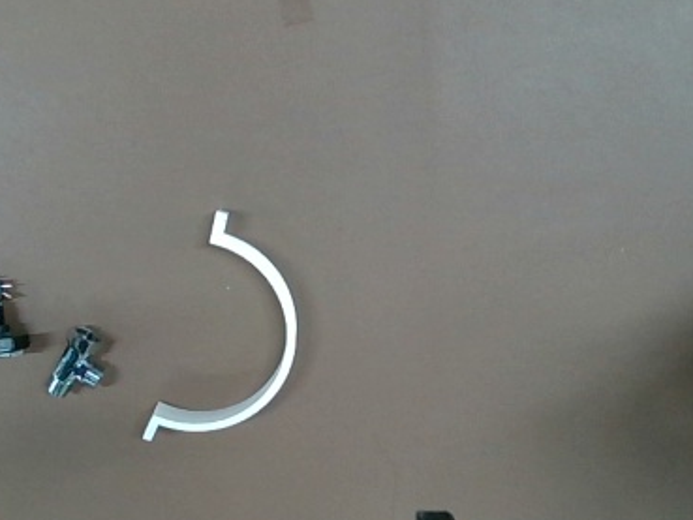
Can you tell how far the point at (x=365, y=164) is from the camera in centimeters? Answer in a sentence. I'd estimate 56.2 cm.
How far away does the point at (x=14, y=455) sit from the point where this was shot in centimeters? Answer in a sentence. It's roughly 57.3 cm from the lens.
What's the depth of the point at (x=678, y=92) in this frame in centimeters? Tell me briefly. Close to 57.2 cm.
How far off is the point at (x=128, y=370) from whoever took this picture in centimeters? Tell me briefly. Around 57.0 cm.
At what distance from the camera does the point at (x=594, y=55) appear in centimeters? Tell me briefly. 56.3 cm, roughly.
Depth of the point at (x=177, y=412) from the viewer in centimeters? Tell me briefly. Roughly 57.3 cm.
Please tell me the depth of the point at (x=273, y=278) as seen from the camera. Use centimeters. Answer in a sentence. It's roughly 55.6 cm from the lens.
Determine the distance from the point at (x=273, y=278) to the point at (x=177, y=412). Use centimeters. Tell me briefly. About 13.5 cm apart.
